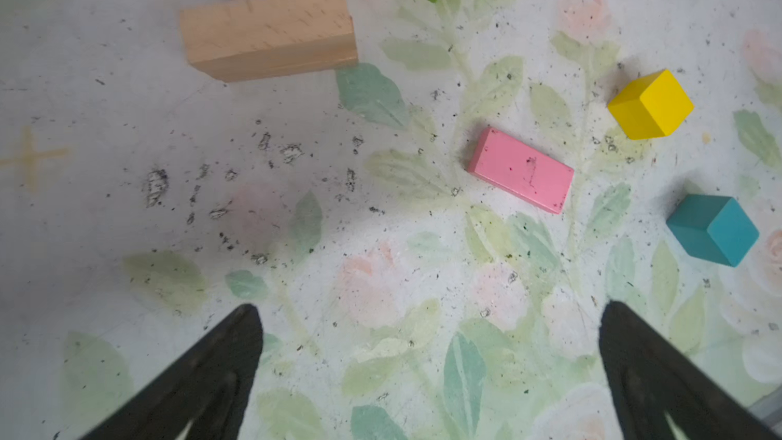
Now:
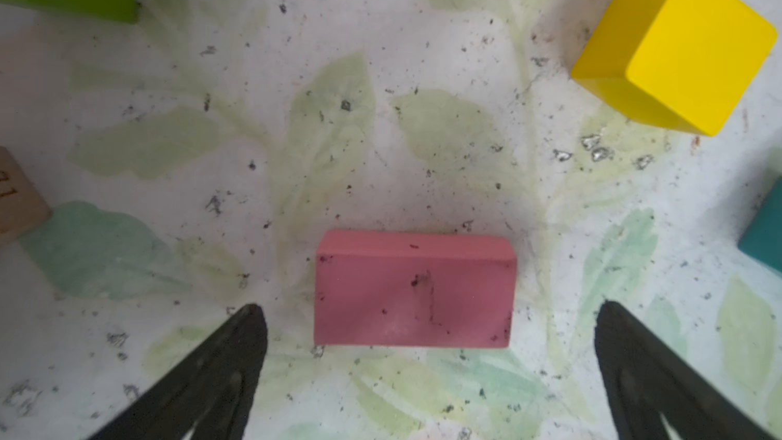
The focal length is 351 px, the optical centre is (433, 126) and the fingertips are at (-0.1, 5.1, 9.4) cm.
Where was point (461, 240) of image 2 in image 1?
[548, 155]
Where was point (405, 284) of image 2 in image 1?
[524, 159]
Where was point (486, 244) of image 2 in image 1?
[559, 161]
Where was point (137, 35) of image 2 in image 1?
[432, 8]
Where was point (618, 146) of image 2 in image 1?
[620, 147]
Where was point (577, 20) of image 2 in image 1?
[614, 84]
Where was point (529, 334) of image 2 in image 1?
[560, 228]
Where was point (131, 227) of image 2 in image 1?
[392, 88]
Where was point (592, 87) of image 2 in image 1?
[614, 115]
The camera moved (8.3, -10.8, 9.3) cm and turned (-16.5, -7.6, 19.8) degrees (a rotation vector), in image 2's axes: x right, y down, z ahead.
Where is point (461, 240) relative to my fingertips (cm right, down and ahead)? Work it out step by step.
In image 1: (548, 155)
Lens distortion: small
Without the rotation = (548, 155) rotated by (16.5, 7.6, -19.8) degrees = (592, 0)
Parallax in y = 0 - 240 = -240 px
Pixels from centre = 0 - 126 = -126 px
Depth = (focal length × move down - pixels from centre × move ahead) / parallax = (351 × (-10.8) - (-126) × 9.3) / (-240) = (-3790.8 - (-1171.8)) / (-240) = -2619 / (-240) = 10.9 cm
Right of the camera ≈ 0.9 cm
Down from the camera ≈ 3.3 cm
Offset = (right, down, depth) - fingertips = (0.9, 3.3, 10.9) - (-0.1, 5.1, 9.4) = (1.0, -1.8, 1.5) cm
Between the fingers? no
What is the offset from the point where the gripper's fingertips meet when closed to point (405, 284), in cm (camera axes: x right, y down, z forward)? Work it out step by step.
In image 1: (524, 159)
Lens distortion: small
Without the rotation = (524, 159) rotated by (16.5, 7.6, -19.8) degrees = (567, 14)
Parallax in y = 14 - 284 = -270 px
Pixels from centre = 14 - 126 = -112 px
Depth = (focal length × move down - pixels from centre × move ahead) / parallax = (351 × (-10.8) - (-112) × 9.3) / (-270) = (-3790.8 - (-1041.6)) / (-270) = -2749.2 / (-270) = 10.2 cm
Right of the camera ≈ -0.8 cm
Down from the camera ≈ 4.3 cm
Offset = (right, down, depth) - fingertips = (-0.8, 4.3, 10.2) - (-0.1, 5.1, 9.4) = (-0.7, -0.8, 0.8) cm
Between the fingers? maybe
